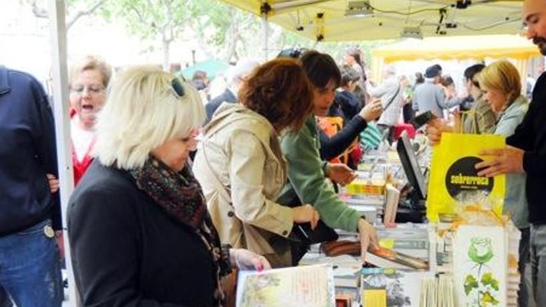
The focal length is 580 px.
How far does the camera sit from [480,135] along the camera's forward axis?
170 centimetres

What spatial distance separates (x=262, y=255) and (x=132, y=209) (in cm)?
86

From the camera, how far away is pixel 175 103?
3.86 feet

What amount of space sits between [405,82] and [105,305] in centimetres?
1068

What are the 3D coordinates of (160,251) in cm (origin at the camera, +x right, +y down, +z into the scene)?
(-23, 20, 116)

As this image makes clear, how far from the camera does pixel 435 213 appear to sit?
1637 millimetres

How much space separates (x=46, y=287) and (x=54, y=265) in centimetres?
7

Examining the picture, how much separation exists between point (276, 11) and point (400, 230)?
2269mm

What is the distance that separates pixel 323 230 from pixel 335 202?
165 millimetres

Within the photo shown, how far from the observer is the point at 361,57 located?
7.20m

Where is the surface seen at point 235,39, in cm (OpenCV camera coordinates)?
(-104, -321, 1620)

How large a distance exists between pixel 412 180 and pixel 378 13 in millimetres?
2743

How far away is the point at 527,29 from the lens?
195 cm

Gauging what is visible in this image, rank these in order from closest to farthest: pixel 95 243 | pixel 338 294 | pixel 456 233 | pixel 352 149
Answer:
1. pixel 95 243
2. pixel 456 233
3. pixel 338 294
4. pixel 352 149

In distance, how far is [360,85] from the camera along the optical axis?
21.4ft

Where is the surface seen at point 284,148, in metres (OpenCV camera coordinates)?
(0.04, -0.02, 2.11)

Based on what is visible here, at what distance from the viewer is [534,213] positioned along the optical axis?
6.22ft

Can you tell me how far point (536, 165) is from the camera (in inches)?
70.2

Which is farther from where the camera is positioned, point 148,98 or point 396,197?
point 396,197

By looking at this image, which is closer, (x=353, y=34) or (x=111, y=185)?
(x=111, y=185)

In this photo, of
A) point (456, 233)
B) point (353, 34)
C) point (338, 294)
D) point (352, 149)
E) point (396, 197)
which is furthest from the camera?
point (353, 34)

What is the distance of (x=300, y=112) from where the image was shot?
1.91m

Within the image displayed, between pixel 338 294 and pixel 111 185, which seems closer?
pixel 111 185
